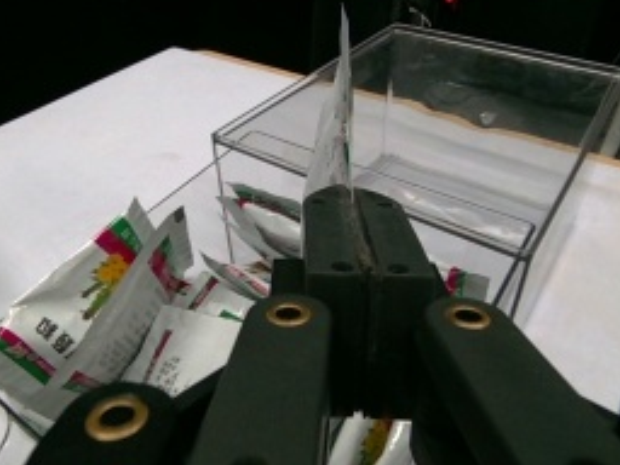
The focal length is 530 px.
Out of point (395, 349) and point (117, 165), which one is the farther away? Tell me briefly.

Point (117, 165), I'd say.

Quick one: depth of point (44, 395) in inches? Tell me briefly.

It's about 6.7 in away.

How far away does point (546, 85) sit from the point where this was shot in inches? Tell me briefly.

Depth: 12.9 in.

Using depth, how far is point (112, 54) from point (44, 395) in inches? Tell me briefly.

43.0 in

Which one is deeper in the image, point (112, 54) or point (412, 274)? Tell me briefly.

Point (112, 54) is the more distant one.

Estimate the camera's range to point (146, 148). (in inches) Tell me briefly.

Somewhere near 18.0 in.

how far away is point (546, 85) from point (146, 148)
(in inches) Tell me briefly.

Around 12.6 in.

